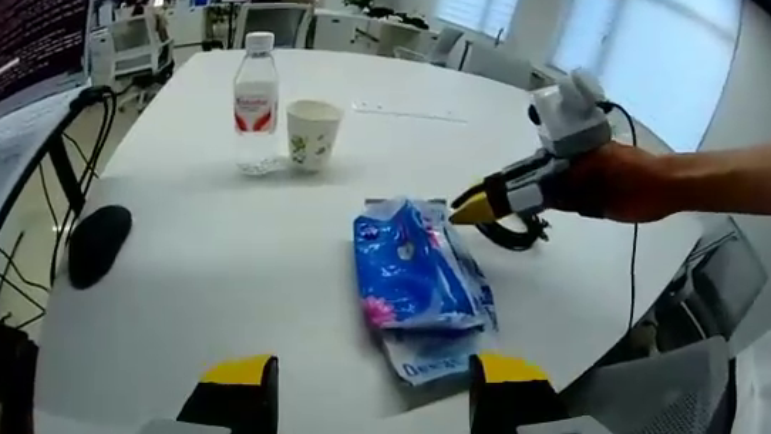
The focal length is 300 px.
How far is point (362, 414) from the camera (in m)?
0.186
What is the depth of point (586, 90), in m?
0.190
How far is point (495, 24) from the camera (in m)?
2.820
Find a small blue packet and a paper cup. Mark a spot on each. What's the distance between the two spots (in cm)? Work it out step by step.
Small blue packet: at (420, 279), depth ≈ 24.9 cm
Paper cup: at (313, 121), depth ≈ 32.5 cm
Offset across the image ≈ 19.7 cm
Depth offset = 32.5 - 24.9 = 7.6 cm
Distance = sqrt(offset across the image^2 + depth offset^2) = sqrt(19.7^2 + 7.6^2) = 21.1 cm
